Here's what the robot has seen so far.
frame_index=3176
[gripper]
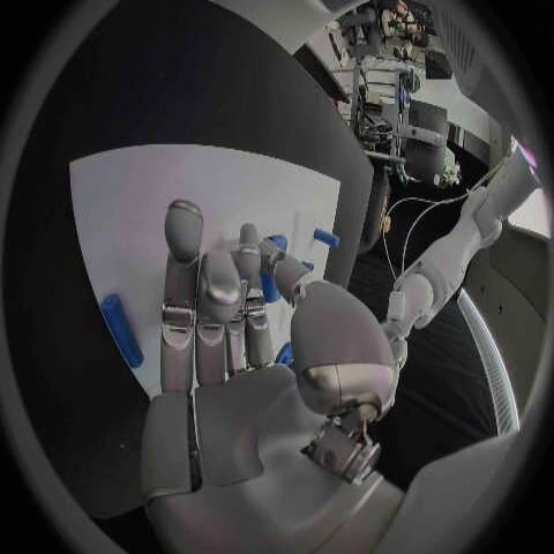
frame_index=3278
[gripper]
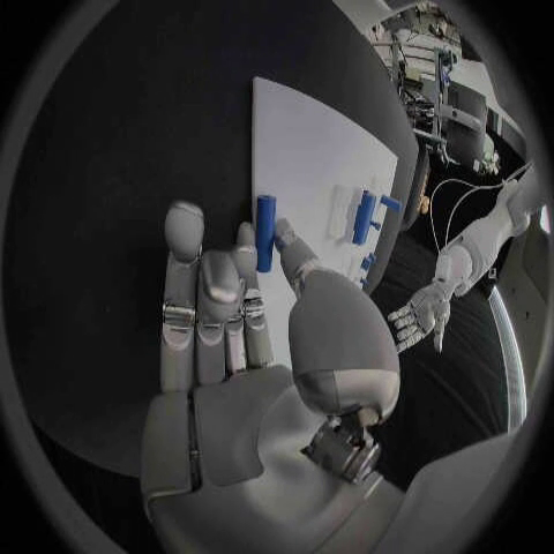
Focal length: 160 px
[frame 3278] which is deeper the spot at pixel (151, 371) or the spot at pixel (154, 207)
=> the spot at pixel (151, 371)
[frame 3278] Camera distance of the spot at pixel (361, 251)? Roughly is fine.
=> 29cm
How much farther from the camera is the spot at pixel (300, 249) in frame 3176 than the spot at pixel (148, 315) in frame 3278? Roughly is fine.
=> 14cm
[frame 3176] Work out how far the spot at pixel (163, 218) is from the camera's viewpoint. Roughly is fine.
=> 9cm
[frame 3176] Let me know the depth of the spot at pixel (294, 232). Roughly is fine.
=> 21cm
